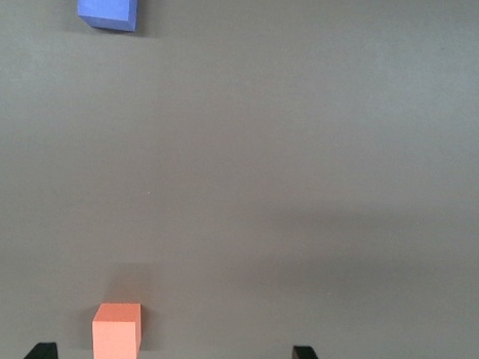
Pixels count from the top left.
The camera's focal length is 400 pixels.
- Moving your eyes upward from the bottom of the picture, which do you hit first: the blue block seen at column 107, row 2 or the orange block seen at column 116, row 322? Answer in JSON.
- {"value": "the orange block"}
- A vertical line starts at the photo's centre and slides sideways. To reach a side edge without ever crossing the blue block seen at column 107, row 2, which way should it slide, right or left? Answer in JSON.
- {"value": "right"}
